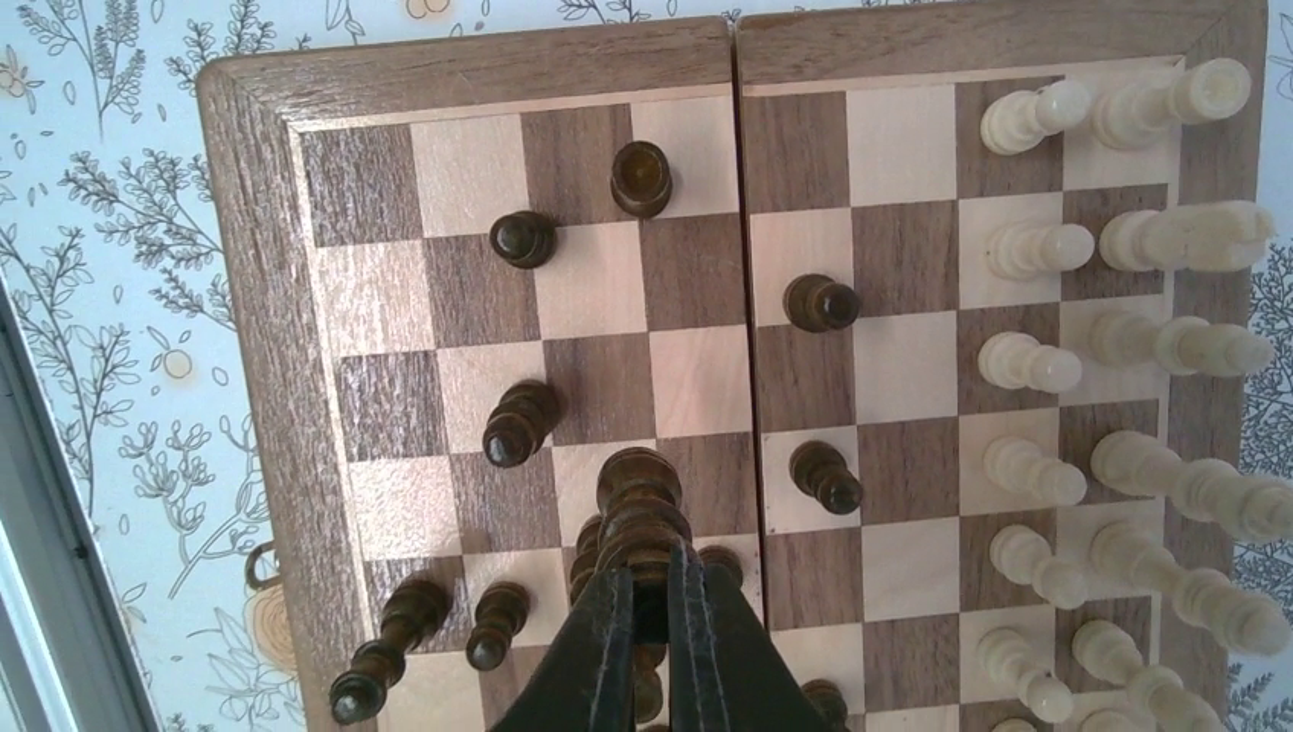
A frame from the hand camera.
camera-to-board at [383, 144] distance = 17.6 cm
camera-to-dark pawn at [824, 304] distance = 15.7 cm
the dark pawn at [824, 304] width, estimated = 1.4 cm
